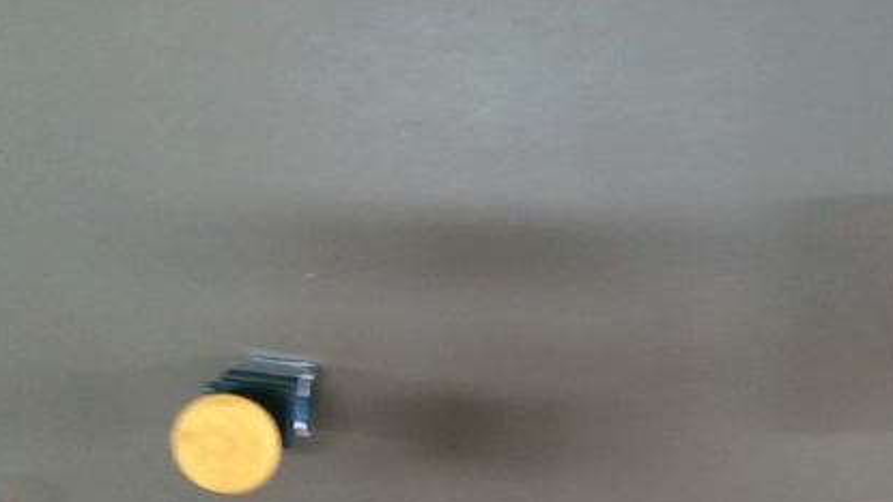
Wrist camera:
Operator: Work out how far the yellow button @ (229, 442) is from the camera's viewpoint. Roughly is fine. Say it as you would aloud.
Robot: Twelve inches.
